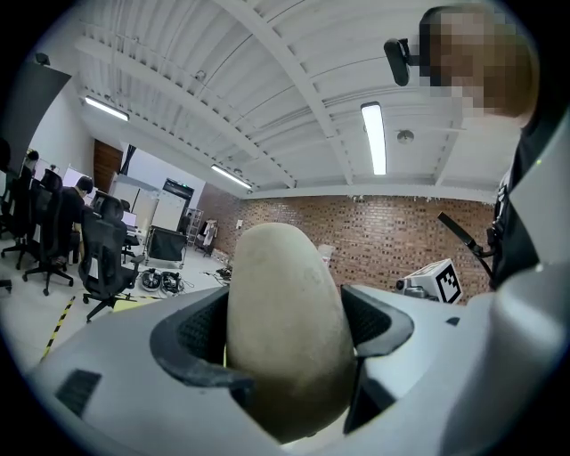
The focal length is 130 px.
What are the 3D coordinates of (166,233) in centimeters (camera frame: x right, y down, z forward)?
(-248.0, 22.8, 226.7)

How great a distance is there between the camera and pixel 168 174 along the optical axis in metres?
5.641

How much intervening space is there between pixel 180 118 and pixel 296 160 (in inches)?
99.48

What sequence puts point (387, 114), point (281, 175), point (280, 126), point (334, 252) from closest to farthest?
point (387, 114)
point (280, 126)
point (334, 252)
point (281, 175)

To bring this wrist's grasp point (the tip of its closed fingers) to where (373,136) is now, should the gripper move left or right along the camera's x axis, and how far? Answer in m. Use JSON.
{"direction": "right", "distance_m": 0.952}

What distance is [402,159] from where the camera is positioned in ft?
5.489

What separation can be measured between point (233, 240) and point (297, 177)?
9.518 ft

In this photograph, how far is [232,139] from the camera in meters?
2.096

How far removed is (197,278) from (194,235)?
4.130m

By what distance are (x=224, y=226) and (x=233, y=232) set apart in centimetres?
77.2

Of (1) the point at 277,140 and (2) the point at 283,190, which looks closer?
(1) the point at 277,140

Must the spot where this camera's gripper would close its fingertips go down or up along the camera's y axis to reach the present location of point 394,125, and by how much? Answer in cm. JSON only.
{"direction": "up", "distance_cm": 132.2}

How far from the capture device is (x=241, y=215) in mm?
4502

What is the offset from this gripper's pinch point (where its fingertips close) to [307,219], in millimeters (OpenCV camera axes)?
(509, -131, 2887)

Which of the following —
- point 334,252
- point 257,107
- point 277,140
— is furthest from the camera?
point 334,252

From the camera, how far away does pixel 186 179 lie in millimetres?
6389

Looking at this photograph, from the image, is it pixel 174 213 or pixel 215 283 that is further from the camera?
pixel 174 213

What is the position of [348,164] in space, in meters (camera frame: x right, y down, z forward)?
(1.199, -1.103, 2.268)

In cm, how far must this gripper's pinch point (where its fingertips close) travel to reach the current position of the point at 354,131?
222.9

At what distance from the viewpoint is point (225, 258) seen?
4158mm

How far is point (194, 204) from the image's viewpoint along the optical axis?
7052 millimetres

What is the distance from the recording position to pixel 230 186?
4293mm

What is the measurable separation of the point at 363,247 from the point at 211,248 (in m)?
5.041

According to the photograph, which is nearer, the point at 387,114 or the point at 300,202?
the point at 387,114

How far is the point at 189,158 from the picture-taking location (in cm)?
301.0

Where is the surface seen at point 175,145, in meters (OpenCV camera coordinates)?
(-2.630, -1.873, 2.446)

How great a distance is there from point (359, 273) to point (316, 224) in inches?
50.67
